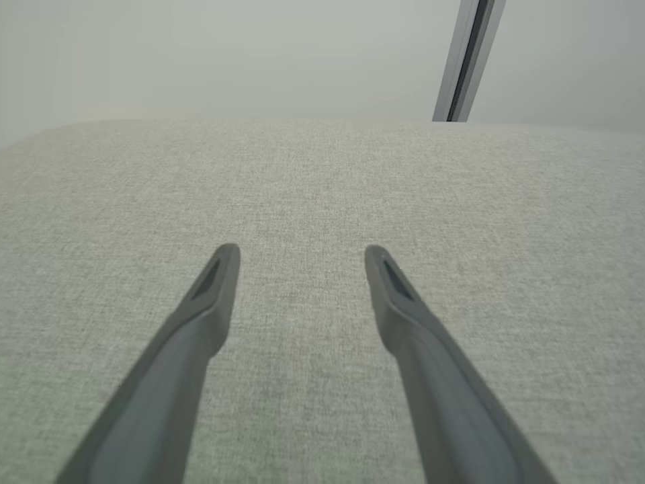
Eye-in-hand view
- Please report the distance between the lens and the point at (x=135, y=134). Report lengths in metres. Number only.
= 0.328
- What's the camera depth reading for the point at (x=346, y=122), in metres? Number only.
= 0.344
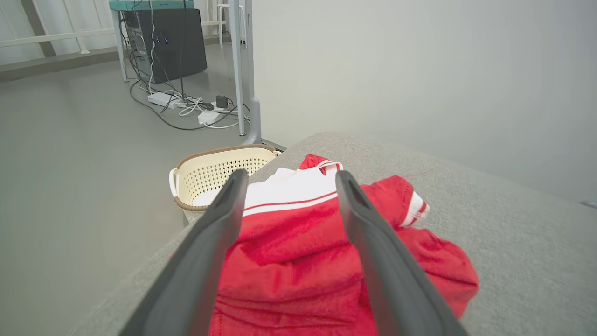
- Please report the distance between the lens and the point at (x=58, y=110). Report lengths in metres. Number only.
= 1.250
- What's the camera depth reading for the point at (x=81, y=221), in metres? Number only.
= 0.659
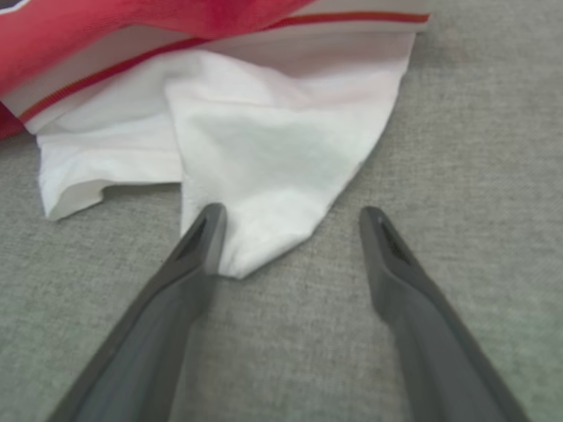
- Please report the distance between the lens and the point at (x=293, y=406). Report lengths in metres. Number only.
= 0.075
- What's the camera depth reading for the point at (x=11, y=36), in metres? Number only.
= 0.111
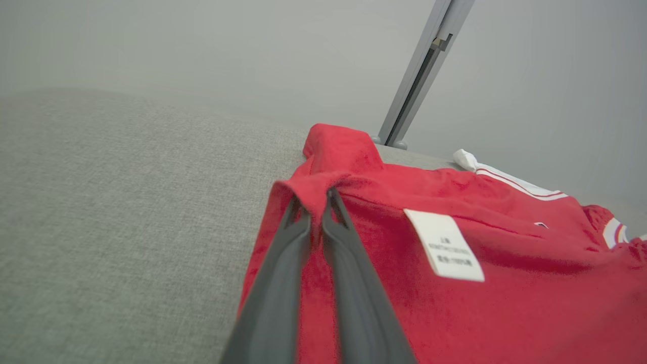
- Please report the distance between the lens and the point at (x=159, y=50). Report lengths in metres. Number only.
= 0.521
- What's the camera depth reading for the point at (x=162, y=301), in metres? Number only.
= 0.125
